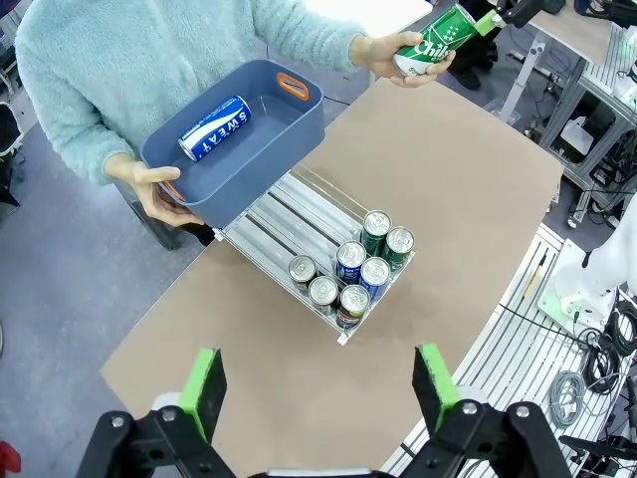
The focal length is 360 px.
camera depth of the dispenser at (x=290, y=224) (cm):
80.4
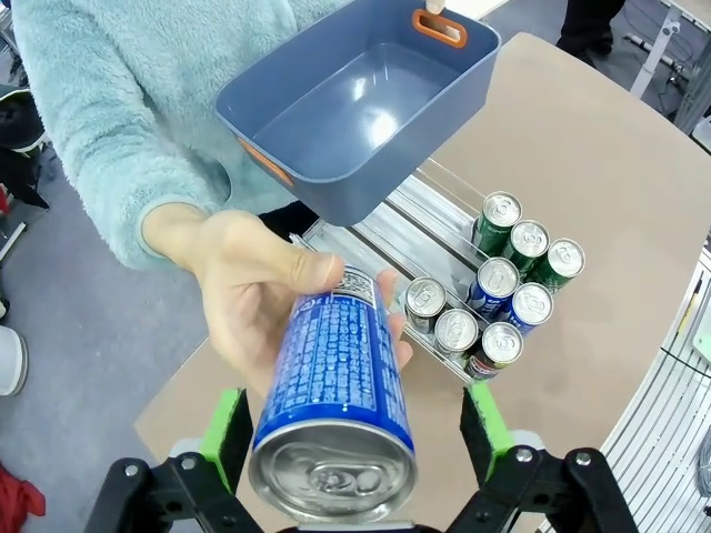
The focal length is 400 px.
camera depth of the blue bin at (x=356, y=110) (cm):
45.6
